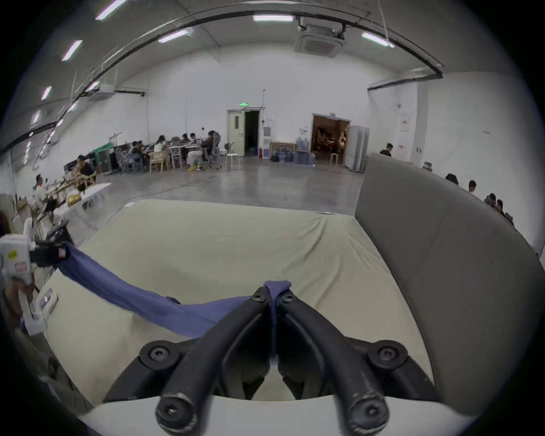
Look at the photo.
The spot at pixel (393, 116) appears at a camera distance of 5059 mm.
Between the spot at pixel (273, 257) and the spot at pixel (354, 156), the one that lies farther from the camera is the spot at pixel (354, 156).
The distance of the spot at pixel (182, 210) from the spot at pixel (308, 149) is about 5981 mm.
